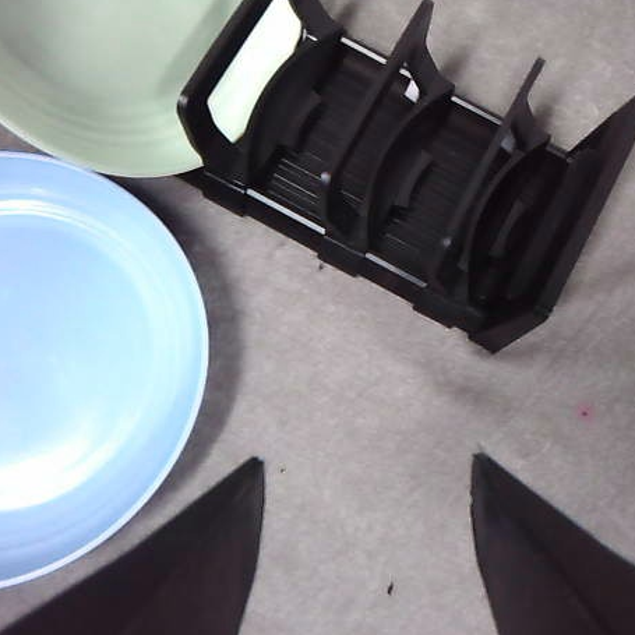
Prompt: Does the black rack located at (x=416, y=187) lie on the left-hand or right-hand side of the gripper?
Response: right

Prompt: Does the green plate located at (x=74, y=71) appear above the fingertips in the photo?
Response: yes

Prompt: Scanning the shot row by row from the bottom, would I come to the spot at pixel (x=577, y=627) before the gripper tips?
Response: yes

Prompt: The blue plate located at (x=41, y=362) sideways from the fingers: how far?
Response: 15.8 cm left

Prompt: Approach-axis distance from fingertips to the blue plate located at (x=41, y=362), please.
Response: 17.6 cm

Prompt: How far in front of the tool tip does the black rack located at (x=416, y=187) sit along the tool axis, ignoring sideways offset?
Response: 24.2 cm

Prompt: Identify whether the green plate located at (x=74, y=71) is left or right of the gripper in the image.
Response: left

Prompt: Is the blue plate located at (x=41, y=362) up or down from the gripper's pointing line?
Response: down

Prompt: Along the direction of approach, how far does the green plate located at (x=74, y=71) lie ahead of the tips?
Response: 19.9 cm

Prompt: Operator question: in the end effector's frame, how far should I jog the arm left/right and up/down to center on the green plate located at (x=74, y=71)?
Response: 13.0 cm left, 7.6 cm up

